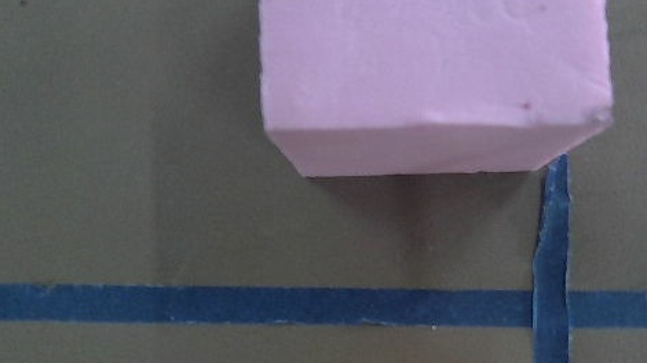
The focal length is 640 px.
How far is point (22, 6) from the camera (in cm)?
17.4
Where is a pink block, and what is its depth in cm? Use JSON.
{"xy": [426, 11], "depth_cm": 11.4}
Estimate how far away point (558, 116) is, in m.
0.11
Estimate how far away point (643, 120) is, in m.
0.17
